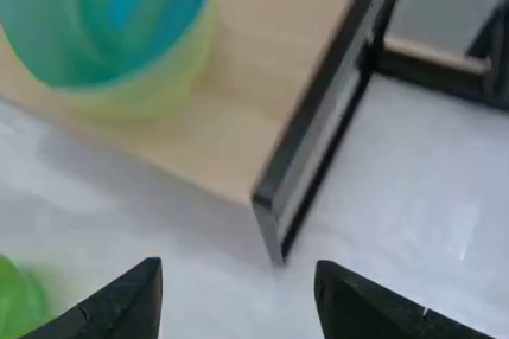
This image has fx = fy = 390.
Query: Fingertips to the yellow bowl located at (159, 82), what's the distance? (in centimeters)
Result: 13.2
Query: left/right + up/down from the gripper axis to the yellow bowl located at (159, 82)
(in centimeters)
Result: left: 3.3; up: 4.7
